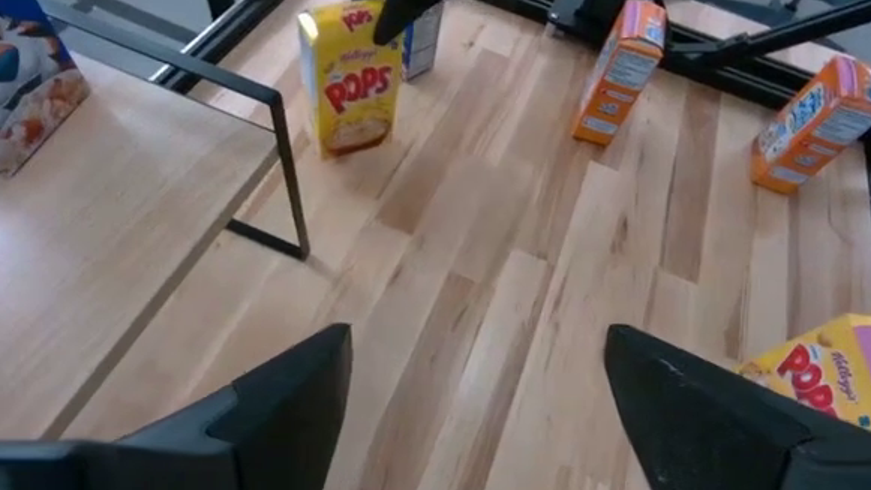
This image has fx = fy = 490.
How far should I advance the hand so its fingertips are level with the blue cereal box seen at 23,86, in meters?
0.165 meters
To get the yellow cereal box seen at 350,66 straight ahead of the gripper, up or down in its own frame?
up
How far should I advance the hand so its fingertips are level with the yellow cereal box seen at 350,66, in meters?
0.311 meters
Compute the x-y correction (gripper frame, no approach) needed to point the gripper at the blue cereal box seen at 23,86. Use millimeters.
left: 225 millimeters, up: 57 millimeters
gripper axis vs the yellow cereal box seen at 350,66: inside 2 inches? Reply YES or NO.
NO
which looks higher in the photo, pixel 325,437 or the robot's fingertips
the robot's fingertips
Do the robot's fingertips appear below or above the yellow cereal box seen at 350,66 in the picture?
below
